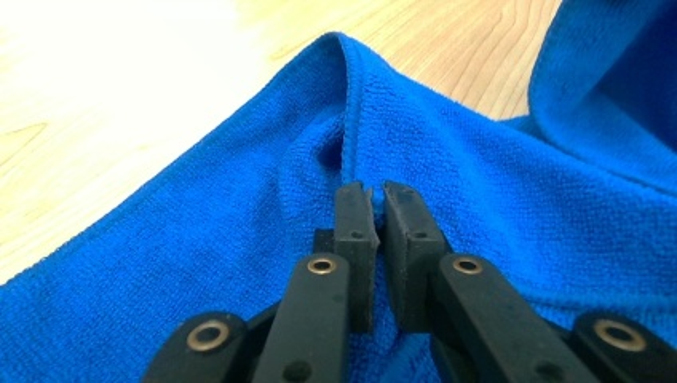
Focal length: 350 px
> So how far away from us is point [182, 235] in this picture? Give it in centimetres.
Roughly 12.0 cm.
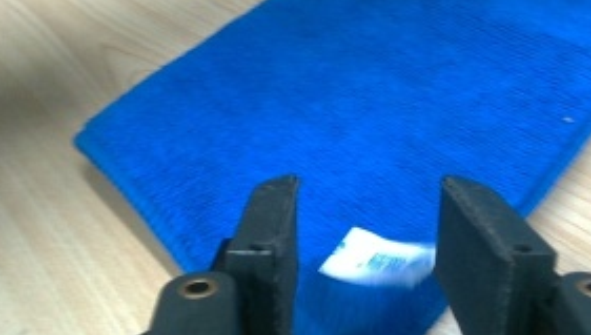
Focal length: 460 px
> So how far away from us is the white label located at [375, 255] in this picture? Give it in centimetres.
Roughly 14.4 cm.
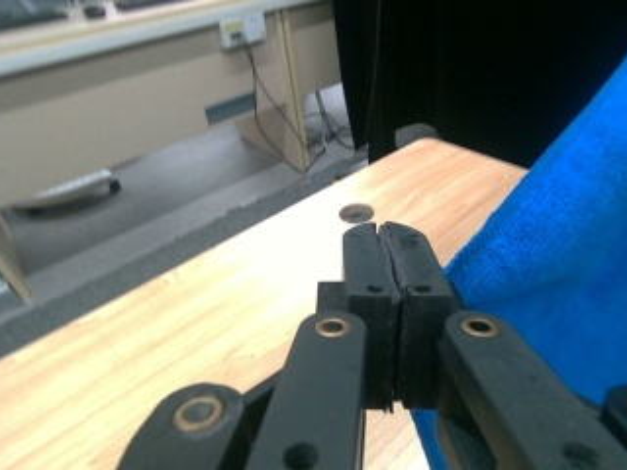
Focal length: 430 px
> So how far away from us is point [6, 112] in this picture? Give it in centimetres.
Roughly 122.9 cm.
